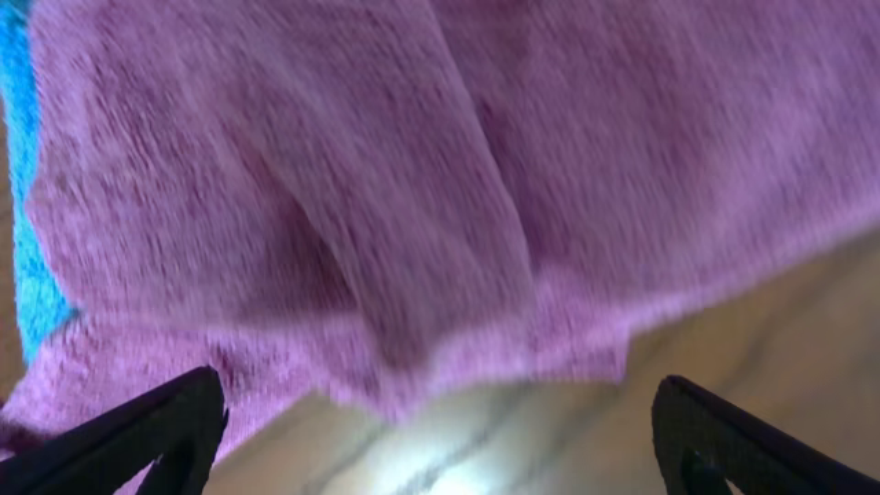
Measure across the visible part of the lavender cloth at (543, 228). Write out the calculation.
Physical size ~ 21.2 cm
Edge pixels: (36, 228), (865, 228)
Size in pixels = 865 - 36 = 829 px
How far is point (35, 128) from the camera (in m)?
0.115
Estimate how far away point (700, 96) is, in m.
0.106
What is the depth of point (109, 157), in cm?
10.2
